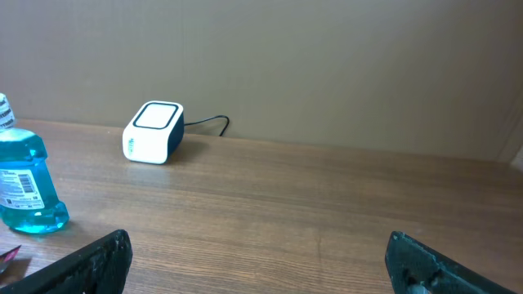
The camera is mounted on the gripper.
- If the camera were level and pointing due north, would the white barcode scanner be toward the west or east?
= west
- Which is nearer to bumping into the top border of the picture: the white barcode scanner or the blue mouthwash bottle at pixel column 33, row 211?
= the white barcode scanner
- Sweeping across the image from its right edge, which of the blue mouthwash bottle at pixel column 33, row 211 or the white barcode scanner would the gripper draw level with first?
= the white barcode scanner
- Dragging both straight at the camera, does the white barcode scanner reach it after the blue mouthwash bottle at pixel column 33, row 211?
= yes
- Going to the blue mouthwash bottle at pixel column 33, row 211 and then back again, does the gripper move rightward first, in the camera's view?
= no
